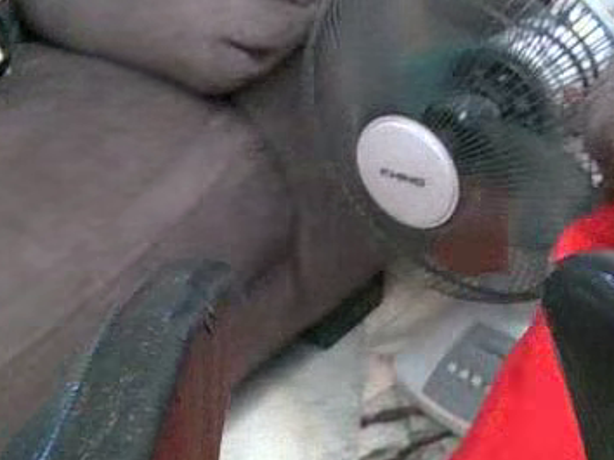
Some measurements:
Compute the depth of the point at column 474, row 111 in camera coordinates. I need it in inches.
22.8 in
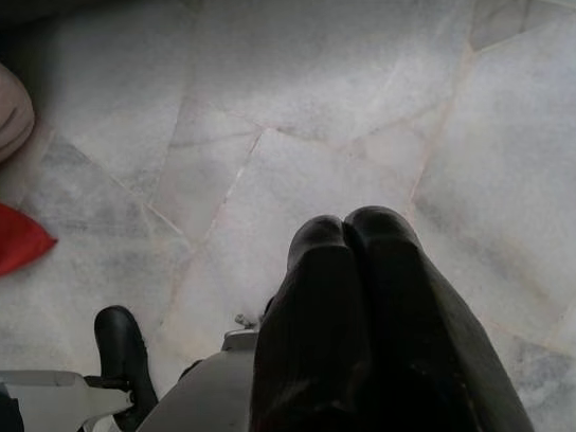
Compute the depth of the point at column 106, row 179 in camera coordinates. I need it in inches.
27.1 in
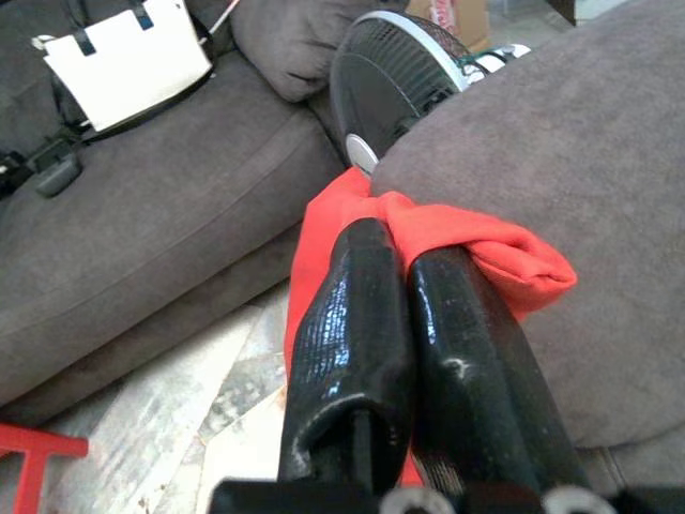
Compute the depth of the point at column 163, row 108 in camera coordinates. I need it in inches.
34.6 in
